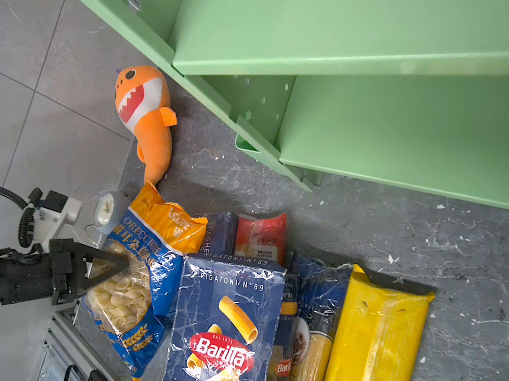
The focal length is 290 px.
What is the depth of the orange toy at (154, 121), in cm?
56.8
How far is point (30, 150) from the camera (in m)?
0.590
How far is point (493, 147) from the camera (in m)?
0.209
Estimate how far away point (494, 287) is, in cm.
29.1
